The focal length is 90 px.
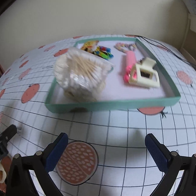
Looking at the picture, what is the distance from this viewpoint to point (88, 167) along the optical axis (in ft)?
0.32

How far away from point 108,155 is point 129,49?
31.2cm

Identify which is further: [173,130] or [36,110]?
[36,110]

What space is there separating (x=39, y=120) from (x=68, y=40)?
468 millimetres

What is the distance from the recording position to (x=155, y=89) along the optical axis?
6.31 inches

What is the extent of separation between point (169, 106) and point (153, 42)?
0.39 meters

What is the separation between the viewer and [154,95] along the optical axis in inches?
6.01

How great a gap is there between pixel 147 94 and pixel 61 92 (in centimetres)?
17.0

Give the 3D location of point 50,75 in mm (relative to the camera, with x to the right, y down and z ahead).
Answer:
(-134, -64, 234)

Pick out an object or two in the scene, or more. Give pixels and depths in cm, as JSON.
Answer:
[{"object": "tablecloth", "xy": [119, 128], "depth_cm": 12.8}]

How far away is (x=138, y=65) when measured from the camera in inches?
5.26

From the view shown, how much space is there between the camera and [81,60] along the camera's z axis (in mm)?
134

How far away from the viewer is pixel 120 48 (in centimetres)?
26.0

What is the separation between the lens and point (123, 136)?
0.12 meters

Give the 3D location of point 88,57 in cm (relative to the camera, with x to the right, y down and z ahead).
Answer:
(-1.7, -6.6, 14.3)

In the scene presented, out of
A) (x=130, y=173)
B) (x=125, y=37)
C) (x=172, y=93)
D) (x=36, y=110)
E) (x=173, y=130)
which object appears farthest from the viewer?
(x=125, y=37)

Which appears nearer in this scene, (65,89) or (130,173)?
(130,173)

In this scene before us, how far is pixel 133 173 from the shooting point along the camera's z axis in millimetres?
85
